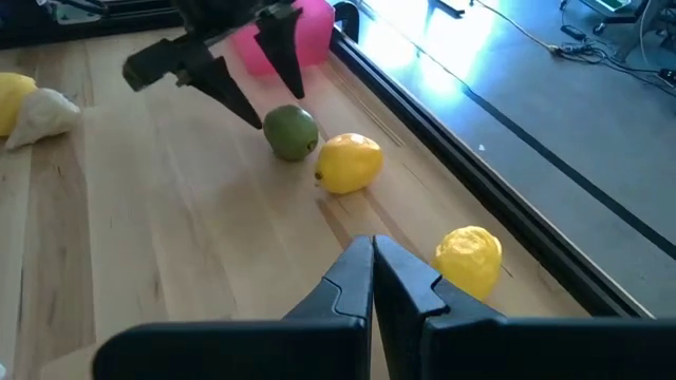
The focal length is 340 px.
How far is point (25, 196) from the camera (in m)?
0.291
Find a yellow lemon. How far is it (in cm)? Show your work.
Pixel: (349, 167)
Edge pixels: (341, 193), (358, 134)
Span in pixels = sqrt((358 - 341)^2 + (193 - 134)^2) = 61 px
Real span ≈ 5.4 cm
Depth = focal length * real span / span in pixels = 340 * 5.4 / 61 = 30.1 cm
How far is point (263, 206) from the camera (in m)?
0.303
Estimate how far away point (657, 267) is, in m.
1.319
